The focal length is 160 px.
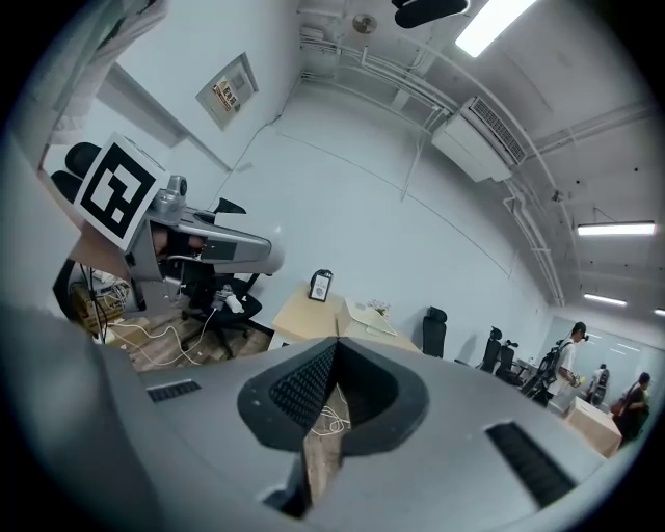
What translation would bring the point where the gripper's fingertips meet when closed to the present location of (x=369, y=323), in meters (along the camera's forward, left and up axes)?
(0.906, -0.240, -0.360)

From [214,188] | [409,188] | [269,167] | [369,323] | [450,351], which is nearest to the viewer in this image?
[369,323]

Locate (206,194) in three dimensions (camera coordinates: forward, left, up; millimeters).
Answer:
(1217, 1267, 671)

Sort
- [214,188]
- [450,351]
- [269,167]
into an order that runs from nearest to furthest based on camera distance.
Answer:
[214,188]
[269,167]
[450,351]

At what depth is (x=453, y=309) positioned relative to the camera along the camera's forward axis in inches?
73.96

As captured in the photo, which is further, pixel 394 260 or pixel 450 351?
pixel 450 351

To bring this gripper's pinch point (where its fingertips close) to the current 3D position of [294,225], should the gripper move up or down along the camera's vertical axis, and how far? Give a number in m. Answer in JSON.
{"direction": "up", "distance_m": 0.439}

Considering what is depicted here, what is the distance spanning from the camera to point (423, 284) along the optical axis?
179.0cm

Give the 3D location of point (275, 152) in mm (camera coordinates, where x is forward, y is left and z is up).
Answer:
(1499, 669, 1254)

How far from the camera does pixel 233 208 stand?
47.94 inches

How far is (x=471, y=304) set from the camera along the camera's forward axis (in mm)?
1911

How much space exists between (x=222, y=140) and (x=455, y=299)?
330.7 cm

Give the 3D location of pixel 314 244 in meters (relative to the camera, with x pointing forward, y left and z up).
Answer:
(1.622, 0.216, 0.191)

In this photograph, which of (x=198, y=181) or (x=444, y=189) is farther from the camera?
(x=444, y=189)

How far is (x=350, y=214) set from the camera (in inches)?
64.32

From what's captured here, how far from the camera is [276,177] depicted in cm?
152.4

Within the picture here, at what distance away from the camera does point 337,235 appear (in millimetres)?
1638

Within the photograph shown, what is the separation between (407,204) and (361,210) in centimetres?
58.8

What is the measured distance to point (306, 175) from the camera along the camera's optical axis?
1.555 meters

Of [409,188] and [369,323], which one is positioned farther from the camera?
[409,188]

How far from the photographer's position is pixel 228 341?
122.0 centimetres

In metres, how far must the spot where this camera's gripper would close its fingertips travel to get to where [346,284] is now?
1.598

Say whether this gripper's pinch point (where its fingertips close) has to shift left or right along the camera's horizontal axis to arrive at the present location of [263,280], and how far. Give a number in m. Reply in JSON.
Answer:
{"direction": "left", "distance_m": 0.763}

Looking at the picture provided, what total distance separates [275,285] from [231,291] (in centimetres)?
50.1

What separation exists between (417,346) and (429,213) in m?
1.772

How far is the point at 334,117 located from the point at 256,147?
1.001 metres

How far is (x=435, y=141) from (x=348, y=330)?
87.47 inches
